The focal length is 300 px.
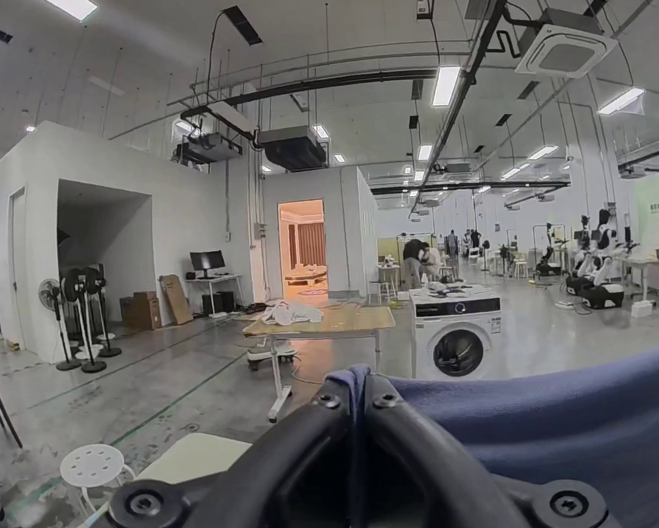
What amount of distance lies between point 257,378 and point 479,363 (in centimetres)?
209.7

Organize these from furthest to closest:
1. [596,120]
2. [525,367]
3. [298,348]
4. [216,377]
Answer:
[596,120], [298,348], [216,377], [525,367]

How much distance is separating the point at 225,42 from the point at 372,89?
12.822ft

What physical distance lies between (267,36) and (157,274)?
495.6 centimetres

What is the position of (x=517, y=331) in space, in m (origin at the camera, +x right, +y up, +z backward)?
(2.458, -0.924, -3.429)

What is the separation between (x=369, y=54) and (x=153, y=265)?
5.99m

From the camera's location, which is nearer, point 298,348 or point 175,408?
point 175,408

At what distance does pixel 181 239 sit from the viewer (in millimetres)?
5621

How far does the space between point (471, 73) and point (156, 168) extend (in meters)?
5.60

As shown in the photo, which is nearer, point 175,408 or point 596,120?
point 175,408

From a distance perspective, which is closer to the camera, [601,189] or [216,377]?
[216,377]

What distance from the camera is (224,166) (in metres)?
6.68

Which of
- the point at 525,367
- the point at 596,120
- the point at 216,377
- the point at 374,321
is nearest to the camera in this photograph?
the point at 374,321

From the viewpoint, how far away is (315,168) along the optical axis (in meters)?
7.04

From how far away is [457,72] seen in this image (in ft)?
10.50

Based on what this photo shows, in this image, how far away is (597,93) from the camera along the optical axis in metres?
4.61

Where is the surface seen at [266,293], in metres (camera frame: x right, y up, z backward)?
(-1.557, -0.729, -7.304)

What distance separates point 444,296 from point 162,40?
6547 millimetres

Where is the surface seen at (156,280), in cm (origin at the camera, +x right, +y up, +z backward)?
(-311.7, -33.1, -491.5)

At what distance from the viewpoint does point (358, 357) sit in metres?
3.37

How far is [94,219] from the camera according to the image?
5159mm

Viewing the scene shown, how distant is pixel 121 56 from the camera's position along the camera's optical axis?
436.7cm

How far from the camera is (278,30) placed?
4.56m
